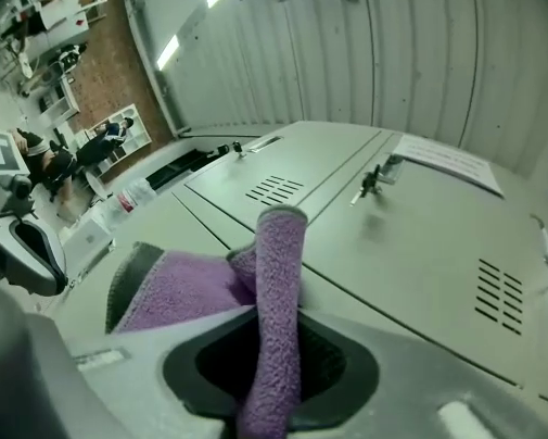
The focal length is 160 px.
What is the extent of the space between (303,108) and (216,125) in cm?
218.9

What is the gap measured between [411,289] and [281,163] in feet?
0.89

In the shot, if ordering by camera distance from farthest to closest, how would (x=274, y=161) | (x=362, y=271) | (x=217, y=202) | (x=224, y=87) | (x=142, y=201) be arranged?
(x=224, y=87)
(x=142, y=201)
(x=274, y=161)
(x=217, y=202)
(x=362, y=271)

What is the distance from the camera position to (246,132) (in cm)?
222.5

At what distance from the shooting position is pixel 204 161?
9.866 ft

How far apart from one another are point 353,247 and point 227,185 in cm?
22.3

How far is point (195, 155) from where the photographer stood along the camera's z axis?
3443 mm

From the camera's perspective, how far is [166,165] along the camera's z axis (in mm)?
3409

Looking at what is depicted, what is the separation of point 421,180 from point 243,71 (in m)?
2.50

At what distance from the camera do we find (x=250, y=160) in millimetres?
341

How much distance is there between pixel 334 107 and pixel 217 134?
214.8cm

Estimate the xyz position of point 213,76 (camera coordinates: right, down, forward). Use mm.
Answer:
(-990, -2323, 2093)

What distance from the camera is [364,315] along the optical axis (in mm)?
98

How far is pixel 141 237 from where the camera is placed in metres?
0.23

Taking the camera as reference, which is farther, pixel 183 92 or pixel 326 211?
pixel 183 92

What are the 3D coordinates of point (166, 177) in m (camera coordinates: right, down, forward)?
(-2.085, -0.818, 2.820)

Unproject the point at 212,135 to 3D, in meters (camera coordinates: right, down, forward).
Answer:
(-1.166, -1.589, 2.804)

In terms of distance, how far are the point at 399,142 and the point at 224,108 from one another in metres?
3.05

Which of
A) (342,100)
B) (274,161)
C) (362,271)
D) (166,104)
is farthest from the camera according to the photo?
(166,104)

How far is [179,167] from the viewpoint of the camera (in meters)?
3.07

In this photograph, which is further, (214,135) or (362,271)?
(214,135)

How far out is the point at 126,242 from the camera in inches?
8.81

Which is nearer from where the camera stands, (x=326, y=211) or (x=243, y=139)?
(x=326, y=211)
